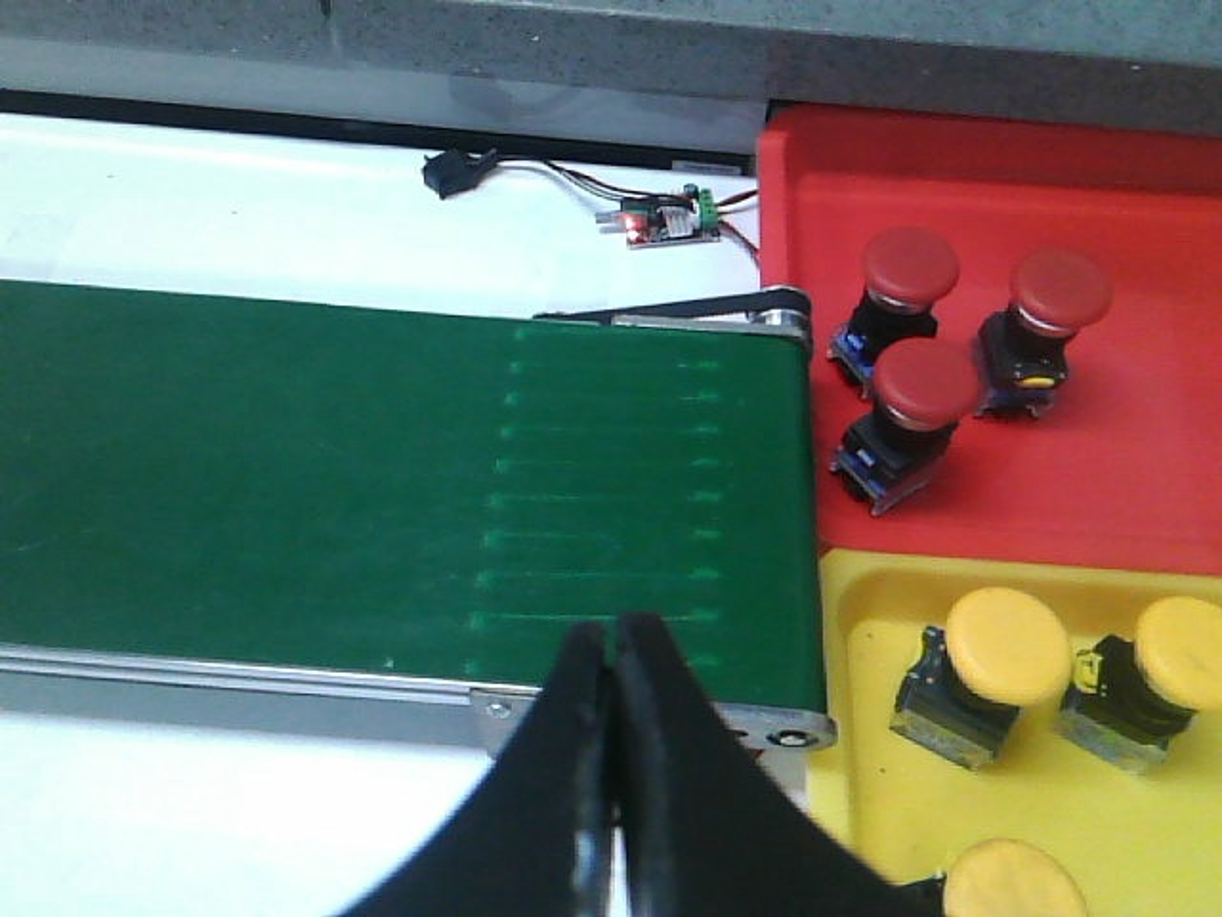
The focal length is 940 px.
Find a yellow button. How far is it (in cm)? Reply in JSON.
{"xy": [1007, 644], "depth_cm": 29.0}
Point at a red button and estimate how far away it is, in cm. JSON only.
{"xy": [909, 262], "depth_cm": 37.5}
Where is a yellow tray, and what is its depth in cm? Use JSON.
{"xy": [1138, 839], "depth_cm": 33.1}
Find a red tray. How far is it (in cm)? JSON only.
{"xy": [1110, 482], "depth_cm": 40.6}
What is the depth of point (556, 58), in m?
0.463
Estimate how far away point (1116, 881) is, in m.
0.323
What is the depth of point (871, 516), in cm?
39.6
